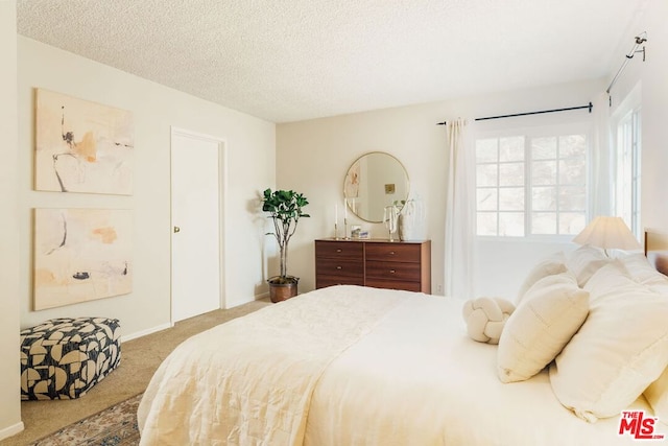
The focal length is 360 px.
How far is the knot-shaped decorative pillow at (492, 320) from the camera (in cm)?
163.6
